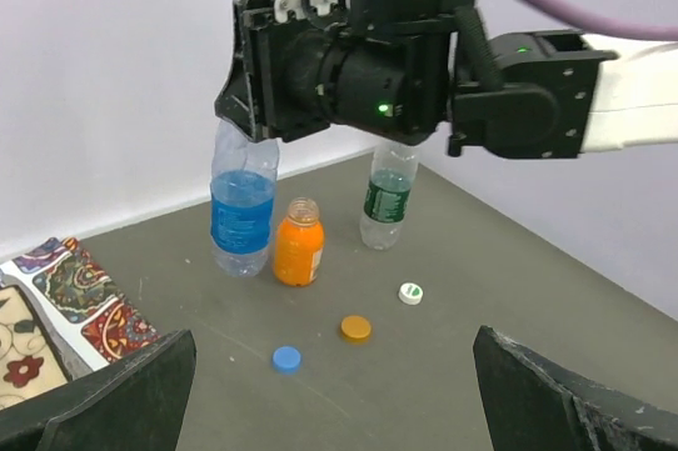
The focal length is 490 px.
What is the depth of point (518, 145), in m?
0.278
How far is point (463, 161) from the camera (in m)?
0.967
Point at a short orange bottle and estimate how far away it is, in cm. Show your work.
Pixel: (299, 246)
Endpoints: (297, 285), (302, 198)
Apparent size = √((302 − 297)² + (285 − 198)²) = 87 px
Physical size ≈ 11.9 cm
Distance = focal length × physical size ÷ apparent size = 490 × 11.9 ÷ 87 = 67.0 cm
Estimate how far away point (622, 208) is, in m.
0.769
